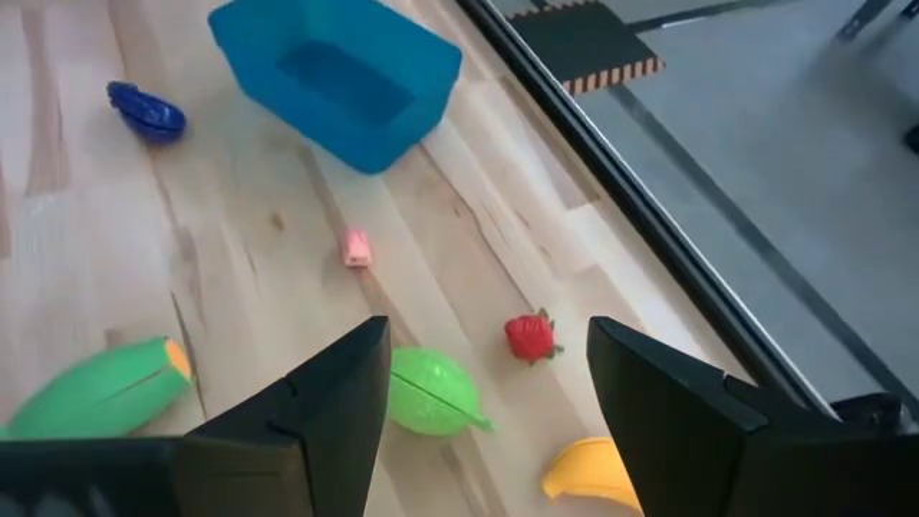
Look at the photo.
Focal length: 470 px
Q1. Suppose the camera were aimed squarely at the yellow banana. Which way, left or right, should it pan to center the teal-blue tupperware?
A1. Left

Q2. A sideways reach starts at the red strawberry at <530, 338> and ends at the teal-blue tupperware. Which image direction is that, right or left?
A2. Left

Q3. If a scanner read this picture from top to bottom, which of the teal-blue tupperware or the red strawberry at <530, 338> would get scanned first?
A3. The teal-blue tupperware

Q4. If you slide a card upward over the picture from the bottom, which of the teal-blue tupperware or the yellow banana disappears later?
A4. The teal-blue tupperware

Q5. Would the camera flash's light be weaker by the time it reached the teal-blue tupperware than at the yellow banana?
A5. Yes

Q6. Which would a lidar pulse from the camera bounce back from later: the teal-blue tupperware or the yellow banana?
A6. The teal-blue tupperware

